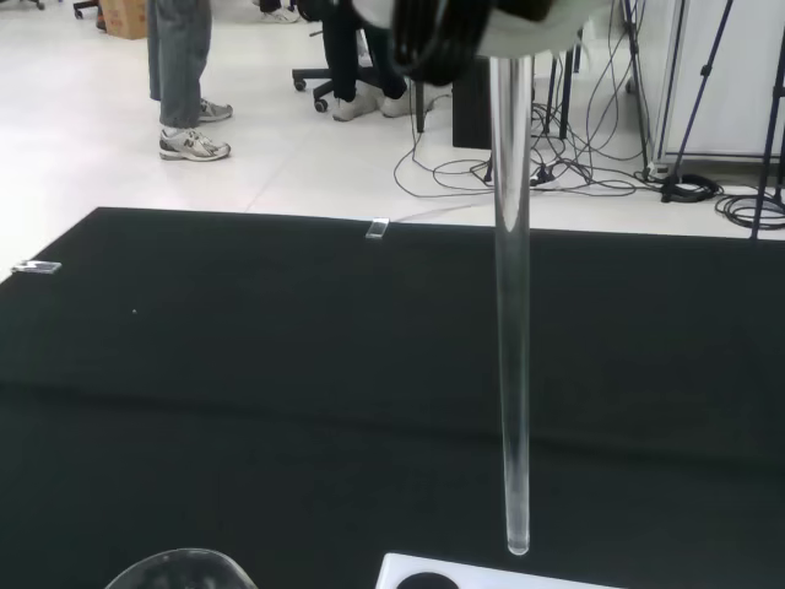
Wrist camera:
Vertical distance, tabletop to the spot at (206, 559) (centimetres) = 9.4
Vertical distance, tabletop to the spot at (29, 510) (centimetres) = 0.0
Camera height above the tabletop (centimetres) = 36.3
